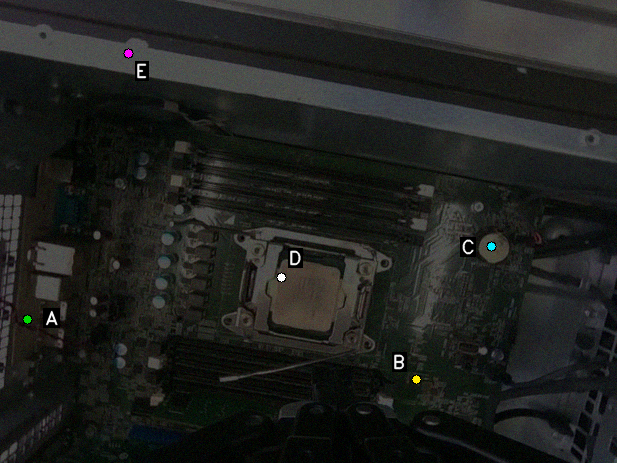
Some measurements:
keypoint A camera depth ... 22.5 centimeters
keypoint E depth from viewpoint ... 9.3 centimeters
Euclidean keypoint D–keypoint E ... 16.7 centimeters
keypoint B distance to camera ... 25.6 centimeters
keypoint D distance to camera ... 24.1 centimeters
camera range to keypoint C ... 24.2 centimeters
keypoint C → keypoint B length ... 10.1 centimeters
